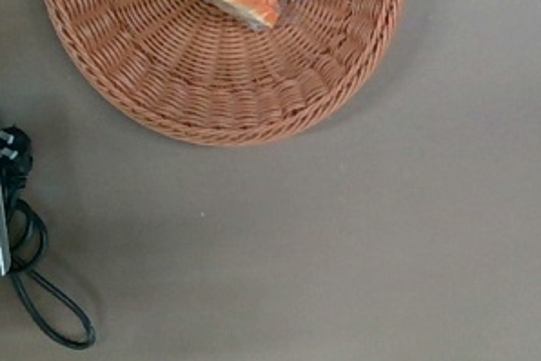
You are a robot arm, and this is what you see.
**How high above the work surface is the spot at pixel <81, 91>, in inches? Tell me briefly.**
Relative to the work surface, the height of the spot at pixel <81, 91> is 0.0 in.

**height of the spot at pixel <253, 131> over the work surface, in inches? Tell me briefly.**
The spot at pixel <253, 131> is 2.1 in above the work surface.

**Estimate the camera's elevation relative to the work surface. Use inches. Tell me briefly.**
The lens's height over the work surface is 24.8 in.

